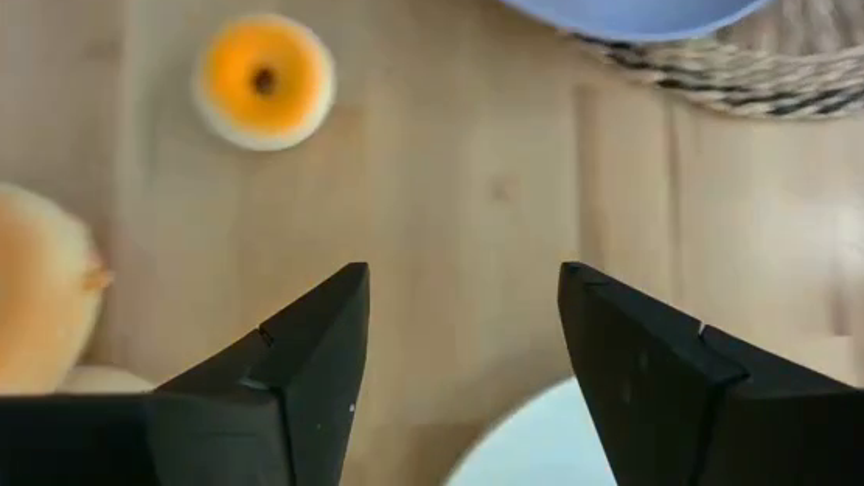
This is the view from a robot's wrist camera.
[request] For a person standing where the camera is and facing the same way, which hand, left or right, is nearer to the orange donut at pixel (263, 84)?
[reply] left
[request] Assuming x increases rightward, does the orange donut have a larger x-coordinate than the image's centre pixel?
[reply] no
